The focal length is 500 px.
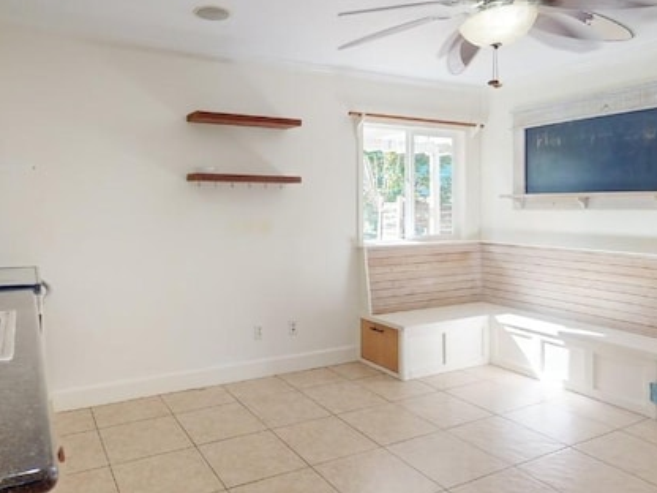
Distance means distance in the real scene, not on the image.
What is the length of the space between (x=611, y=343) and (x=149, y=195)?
10.8 feet

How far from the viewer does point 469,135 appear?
197 inches

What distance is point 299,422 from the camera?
3.23m

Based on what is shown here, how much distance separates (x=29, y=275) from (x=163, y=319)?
1.09 meters

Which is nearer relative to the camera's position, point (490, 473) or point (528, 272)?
point (490, 473)

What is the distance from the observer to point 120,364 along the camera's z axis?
11.1 feet

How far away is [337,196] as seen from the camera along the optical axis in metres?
4.28

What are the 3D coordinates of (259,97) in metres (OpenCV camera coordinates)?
(-0.55, -1.18, 3.80)

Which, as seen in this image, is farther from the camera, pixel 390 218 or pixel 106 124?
pixel 390 218

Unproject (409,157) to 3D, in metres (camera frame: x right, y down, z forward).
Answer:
(0.74, -0.85, 4.77)

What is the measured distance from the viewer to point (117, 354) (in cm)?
335

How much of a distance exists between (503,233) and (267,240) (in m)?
2.35

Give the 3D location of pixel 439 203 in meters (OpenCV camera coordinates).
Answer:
(1.06, -0.44, 5.02)

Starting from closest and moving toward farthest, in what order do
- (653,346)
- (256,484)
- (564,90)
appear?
(256,484), (653,346), (564,90)

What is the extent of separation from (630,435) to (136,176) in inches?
136

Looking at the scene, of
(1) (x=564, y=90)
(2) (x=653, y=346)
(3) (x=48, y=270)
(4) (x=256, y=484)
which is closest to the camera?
(4) (x=256, y=484)

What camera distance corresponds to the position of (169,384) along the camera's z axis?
3.57 metres

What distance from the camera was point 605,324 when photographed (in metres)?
4.09

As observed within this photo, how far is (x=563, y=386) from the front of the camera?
13.1ft

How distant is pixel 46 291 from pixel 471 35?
8.63 feet

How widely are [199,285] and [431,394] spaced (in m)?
1.84

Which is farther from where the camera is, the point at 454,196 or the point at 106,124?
the point at 454,196

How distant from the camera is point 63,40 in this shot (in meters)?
2.97
